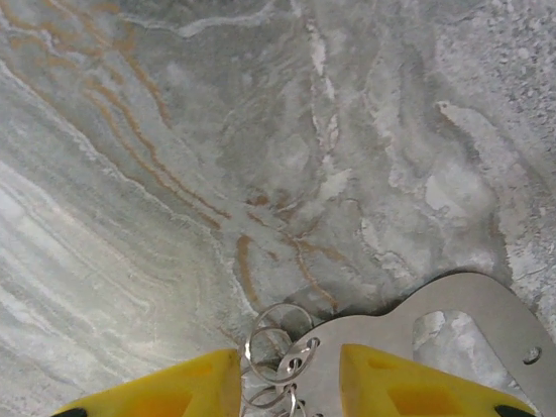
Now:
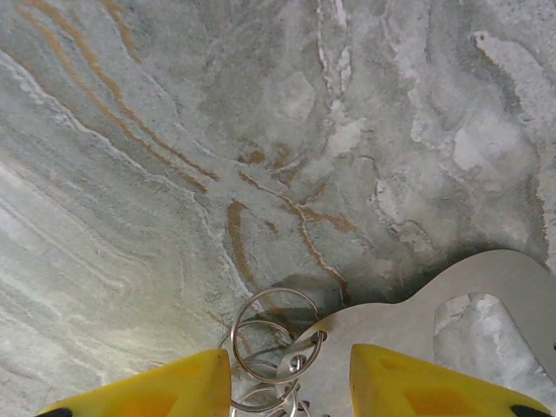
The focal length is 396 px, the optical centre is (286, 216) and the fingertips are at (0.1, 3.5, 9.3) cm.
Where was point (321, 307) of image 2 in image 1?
[315, 323]
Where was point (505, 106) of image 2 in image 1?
[466, 158]
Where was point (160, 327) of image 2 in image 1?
[178, 340]
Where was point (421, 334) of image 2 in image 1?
[401, 345]
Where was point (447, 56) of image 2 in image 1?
[416, 120]
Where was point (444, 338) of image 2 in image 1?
[424, 353]
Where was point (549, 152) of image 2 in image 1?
[507, 195]
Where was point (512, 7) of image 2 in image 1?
[467, 83]
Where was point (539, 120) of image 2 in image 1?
[496, 169]
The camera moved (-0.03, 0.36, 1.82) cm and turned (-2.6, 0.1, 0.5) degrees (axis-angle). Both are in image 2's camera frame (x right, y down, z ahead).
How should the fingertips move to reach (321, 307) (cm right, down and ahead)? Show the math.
Same point in image 1: (315, 323)
Lens distortion: small
Corrected for the turn = (315, 323) rotated by (2.6, -0.1, -0.5) degrees = (315, 304)
Shift in x = 315 - 321 = -6 px, too small to triangulate
Depth ≈ 10.2 cm
Right of the camera = (x - centre x) · depth / focal length = (321 - 286) · 10.2 / 396 = 0.9 cm
Down from the camera = (y - centre y) · depth / focal length = (307 - 216) · 10.2 / 396 = 2.3 cm
From the fingertips = (right, down, depth) - fingertips = (0.9, 2.3, 10.2) - (0.1, 3.5, 9.3) = (0.8, -1.2, 0.9) cm
Would closing now pinch that exact spot? maybe
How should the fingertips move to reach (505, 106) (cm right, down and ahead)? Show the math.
Same point in image 1: (466, 158)
Lens distortion: small
Corrected for the turn = (466, 158) rotated by (2.6, -0.1, -0.5) degrees = (466, 138)
Shift in x = 466 - 505 = -39 px
Pixels from centre = 466 - 286 = 180 px
Depth = (focal length · move right - pixels from centre · move ahead) / shift = (396 · (-0.03) - 180 · 1.82) / (-39) = (-11.88 - 327.6) / (-39) = -339.48 / (-39) = 8.7 cm
Right of the camera = (x - centre x) · depth / focal length = (505 - 286) · 8.7 / 396 = 4.8 cm
Down from the camera = (y - centre y) · depth / focal length = (106 - 216) · 8.7 / 396 = -2.4 cm
From the fingertips = (right, down, depth) - fingertips = (4.8, -2.4, 8.7) - (0.1, 3.5, 9.3) = (4.7, -5.9, -0.6) cm
Would closing now pinch that exact spot? no
